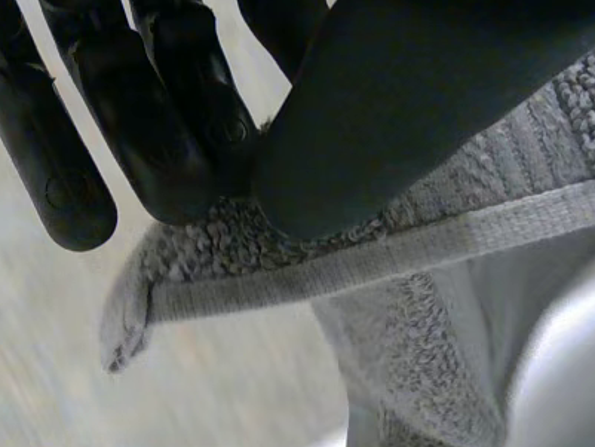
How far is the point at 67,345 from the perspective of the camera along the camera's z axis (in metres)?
0.526

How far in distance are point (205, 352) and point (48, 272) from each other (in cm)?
16.6

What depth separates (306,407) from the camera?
0.579 meters

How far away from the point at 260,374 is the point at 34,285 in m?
0.230

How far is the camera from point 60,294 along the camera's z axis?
523 millimetres

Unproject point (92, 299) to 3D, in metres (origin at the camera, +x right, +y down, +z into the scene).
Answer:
(-0.192, 0.071, 0.529)

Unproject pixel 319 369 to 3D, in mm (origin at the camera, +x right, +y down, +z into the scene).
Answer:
(21, 144, 580)

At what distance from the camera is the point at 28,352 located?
0.519 m

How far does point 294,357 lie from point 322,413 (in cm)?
6.5

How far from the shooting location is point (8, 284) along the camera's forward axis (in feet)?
1.681

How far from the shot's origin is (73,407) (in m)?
0.530

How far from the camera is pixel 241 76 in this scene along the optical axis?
55.2 centimetres

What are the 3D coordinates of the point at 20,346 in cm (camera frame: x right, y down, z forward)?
(-25.7, 11.5, 51.7)

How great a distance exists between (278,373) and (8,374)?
25.5cm

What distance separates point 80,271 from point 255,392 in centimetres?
20.6

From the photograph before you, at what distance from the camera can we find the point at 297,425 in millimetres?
577

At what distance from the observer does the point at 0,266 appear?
510 mm
